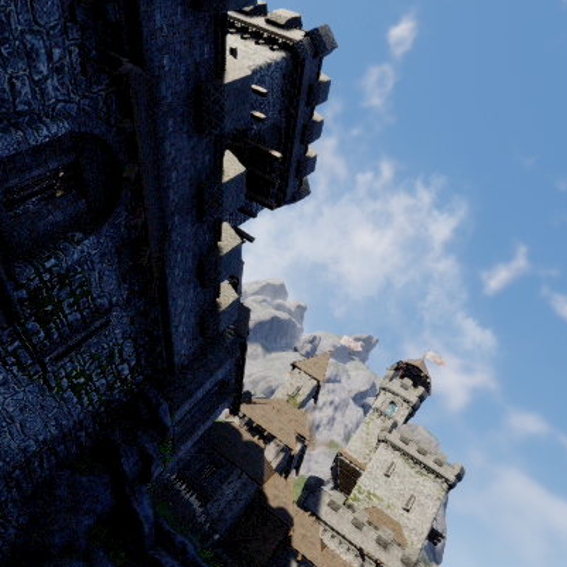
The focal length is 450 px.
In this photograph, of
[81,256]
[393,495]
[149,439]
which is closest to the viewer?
[81,256]

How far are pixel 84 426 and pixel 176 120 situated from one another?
35.0ft

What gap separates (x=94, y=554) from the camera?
1701cm

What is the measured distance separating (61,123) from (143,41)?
2454mm

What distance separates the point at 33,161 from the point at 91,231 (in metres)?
2.30

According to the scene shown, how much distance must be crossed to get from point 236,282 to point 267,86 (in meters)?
10.7

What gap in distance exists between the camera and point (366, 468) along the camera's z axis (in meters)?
58.4

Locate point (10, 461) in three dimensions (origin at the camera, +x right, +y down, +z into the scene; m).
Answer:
(-8.06, 5.28, 13.52)

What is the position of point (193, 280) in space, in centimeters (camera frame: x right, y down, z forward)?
(-321, -9, 1624)

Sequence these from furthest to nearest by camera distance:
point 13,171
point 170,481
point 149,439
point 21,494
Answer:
point 170,481 → point 149,439 → point 21,494 → point 13,171

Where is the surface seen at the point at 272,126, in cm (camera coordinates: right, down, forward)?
(-64, -934, 2717)

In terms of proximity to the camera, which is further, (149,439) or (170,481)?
(170,481)

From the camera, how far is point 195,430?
24211mm

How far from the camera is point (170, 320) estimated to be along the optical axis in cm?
1616

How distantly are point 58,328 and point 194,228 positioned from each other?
498cm

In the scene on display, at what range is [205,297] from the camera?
17.6 metres

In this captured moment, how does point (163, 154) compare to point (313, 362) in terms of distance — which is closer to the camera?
point (163, 154)

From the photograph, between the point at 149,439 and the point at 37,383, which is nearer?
the point at 37,383

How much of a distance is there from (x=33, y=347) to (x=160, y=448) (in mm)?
8382

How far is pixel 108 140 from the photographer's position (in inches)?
422

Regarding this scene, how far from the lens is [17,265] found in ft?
35.2

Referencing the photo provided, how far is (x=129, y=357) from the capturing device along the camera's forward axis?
52.5 feet

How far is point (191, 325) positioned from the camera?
17.8m
